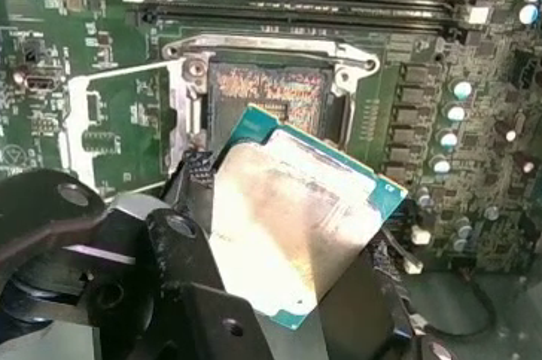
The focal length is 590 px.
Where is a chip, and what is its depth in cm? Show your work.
Location: (295, 232)
Opposite edges: (213, 181), (351, 261)
Size in the image = sqrt((351 - 213)^2 + (261 - 181)^2) = 160 px
Physical size: about 4.1 cm
Distance = focal length * physical size / size in the image = 590 * 4.1 / 160 = 15.1 cm
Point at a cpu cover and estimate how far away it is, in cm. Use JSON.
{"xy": [115, 134], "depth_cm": 30.4}
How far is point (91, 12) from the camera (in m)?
0.270
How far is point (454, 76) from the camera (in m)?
0.283
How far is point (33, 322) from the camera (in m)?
0.100
